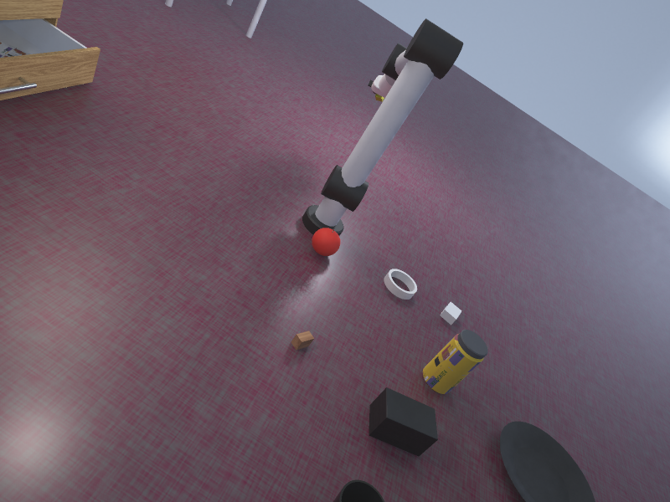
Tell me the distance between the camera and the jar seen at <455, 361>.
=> 1.058 m.
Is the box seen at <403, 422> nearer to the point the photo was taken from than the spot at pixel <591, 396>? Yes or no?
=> Yes.
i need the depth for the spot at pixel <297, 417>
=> 0.877 m.
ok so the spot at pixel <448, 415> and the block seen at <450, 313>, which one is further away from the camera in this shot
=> The block seen at <450, 313>.
